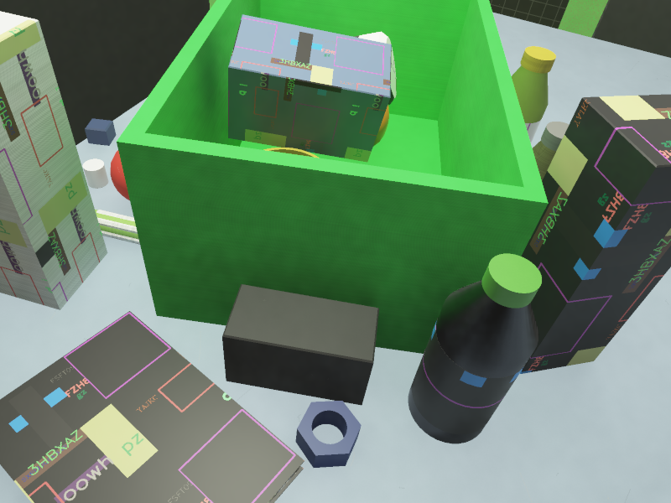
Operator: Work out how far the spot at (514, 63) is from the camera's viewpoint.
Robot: It's roughly 33.3 inches from the lens.
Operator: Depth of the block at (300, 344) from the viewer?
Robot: That's 14.1 inches.
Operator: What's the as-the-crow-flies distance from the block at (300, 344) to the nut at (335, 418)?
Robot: About 2.5 inches, straight-line.
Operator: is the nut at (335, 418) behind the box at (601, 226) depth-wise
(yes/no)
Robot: Yes
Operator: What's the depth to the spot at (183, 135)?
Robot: It's 15.6 inches away.
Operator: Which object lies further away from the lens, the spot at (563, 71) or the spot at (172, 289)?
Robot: My answer is the spot at (563, 71).
